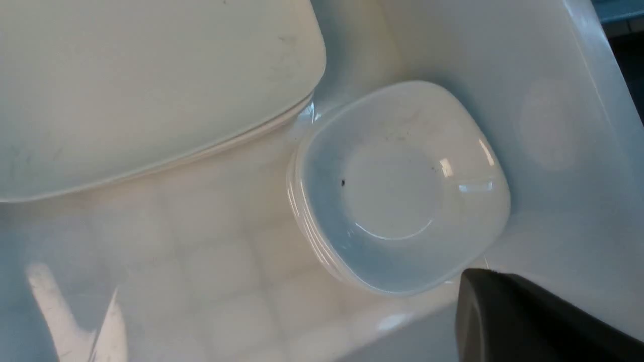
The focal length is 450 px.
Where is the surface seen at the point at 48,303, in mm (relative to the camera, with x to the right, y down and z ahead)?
(-171, 73, 283)

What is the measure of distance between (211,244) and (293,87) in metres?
0.120

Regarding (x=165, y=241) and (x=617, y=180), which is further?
(x=165, y=241)

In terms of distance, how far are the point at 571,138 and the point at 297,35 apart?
18.5 cm

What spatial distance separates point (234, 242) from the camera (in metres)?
0.311

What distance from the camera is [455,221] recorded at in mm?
303

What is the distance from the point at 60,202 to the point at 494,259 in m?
0.307

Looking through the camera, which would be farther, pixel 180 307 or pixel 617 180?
pixel 180 307

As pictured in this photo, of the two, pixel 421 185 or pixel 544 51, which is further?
pixel 421 185

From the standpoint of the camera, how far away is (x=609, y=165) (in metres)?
0.231

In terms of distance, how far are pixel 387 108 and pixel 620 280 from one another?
167mm

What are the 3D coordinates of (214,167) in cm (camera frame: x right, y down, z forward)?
(-7.5, -1.3, 31.1)

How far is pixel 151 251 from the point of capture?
0.979 feet

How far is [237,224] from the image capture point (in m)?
0.312

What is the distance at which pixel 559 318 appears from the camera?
93 millimetres

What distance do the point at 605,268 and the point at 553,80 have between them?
0.112 metres

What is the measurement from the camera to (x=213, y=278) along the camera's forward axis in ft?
1.003

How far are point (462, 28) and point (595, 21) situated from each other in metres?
0.082

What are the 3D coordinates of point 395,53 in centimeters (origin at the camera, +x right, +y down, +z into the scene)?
(5.5, -10.3, 35.0)

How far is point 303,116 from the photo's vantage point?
0.328m

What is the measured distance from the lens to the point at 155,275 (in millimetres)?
298
